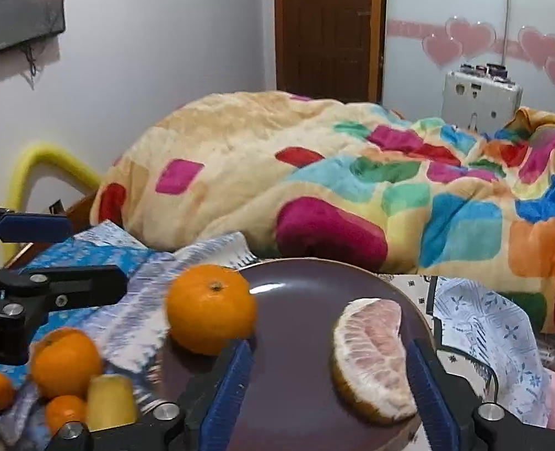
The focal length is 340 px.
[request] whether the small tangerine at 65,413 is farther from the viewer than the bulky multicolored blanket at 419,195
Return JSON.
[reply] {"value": false}
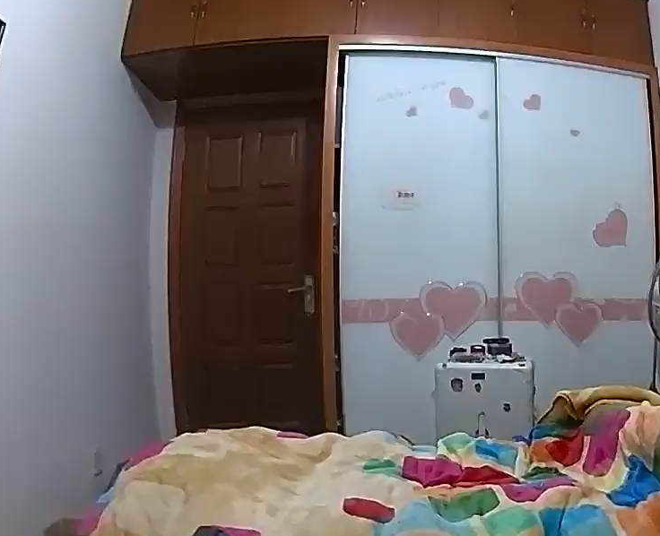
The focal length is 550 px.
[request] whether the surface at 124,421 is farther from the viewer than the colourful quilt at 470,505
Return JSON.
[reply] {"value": true}
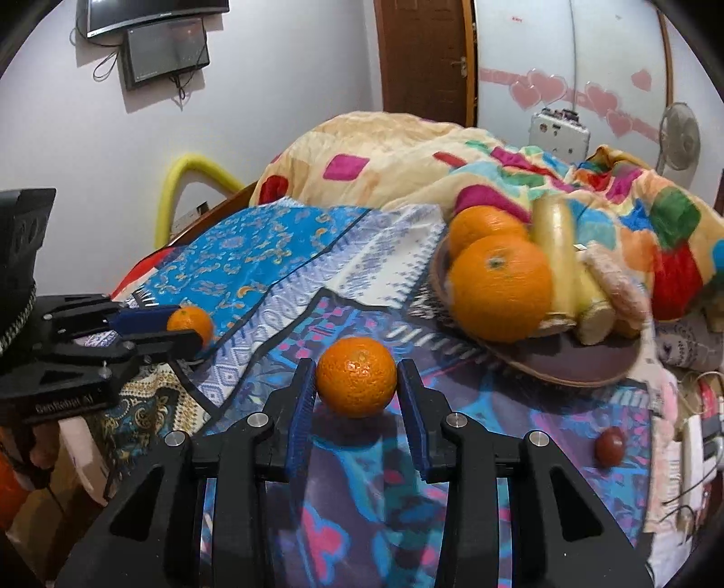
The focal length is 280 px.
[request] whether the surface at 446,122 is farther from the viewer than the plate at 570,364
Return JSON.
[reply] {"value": true}
